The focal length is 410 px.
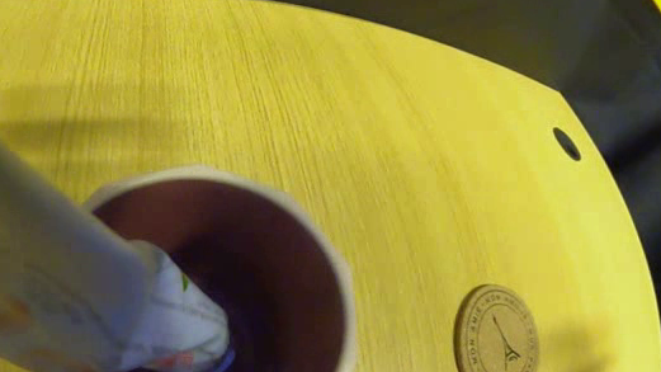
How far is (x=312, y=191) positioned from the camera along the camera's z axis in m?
0.233

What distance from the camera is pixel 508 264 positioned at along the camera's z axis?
10.95 inches

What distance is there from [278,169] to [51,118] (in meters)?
0.133

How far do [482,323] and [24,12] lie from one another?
404 mm

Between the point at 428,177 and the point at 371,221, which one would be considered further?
the point at 428,177

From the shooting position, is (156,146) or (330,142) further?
(330,142)

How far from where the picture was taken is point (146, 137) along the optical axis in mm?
205

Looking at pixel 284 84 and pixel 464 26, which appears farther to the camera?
pixel 464 26

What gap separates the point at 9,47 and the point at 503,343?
39.6 centimetres

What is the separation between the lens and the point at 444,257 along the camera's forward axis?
251 mm

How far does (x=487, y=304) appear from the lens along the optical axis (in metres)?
0.248

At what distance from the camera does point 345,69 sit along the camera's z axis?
1.040ft

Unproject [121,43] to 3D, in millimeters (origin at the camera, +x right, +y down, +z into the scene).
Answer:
(-130, -116, 235)

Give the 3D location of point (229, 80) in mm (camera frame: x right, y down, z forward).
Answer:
(-62, -80, 257)

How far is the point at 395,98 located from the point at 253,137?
0.140m

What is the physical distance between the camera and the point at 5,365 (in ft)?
0.362

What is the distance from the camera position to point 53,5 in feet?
0.763
